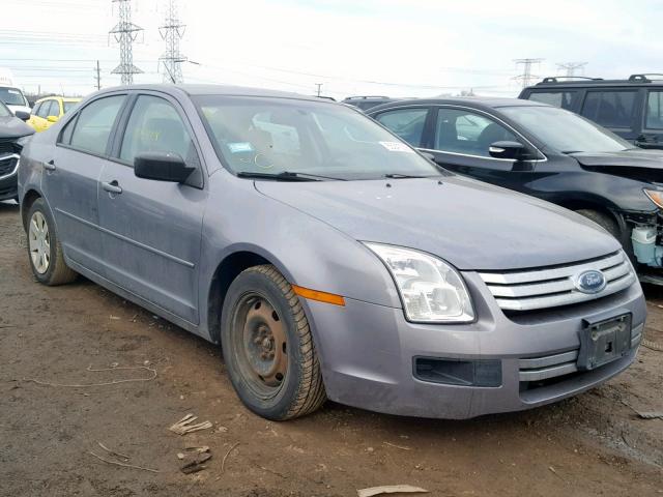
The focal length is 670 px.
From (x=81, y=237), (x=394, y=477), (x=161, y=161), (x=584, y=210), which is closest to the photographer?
(x=394, y=477)

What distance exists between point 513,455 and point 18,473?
206 centimetres

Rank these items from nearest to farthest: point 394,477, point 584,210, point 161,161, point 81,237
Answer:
point 394,477
point 161,161
point 81,237
point 584,210

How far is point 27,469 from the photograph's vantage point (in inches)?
107

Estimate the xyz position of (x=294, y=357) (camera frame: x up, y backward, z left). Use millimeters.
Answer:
(-478, -2928, 161)

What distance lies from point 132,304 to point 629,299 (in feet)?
11.0

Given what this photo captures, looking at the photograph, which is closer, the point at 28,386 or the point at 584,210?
the point at 28,386

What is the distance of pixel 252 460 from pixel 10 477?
0.95 m

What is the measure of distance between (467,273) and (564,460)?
0.95m

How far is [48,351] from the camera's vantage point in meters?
4.00

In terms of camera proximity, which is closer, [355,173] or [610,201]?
[355,173]

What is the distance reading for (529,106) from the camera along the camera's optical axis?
21.6 feet

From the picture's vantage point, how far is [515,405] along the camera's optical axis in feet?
8.98

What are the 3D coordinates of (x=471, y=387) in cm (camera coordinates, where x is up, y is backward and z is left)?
(-56, -268, -56)

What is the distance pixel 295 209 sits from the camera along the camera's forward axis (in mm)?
3074

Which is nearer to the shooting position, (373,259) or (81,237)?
(373,259)

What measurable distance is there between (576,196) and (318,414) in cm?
339

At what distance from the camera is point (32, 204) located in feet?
17.7

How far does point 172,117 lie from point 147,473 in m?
2.13

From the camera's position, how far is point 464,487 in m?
2.66

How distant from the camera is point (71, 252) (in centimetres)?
482

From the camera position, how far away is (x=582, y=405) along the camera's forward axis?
3434 millimetres

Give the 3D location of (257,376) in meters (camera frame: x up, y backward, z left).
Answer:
(-0.62, -3.27, 0.36)
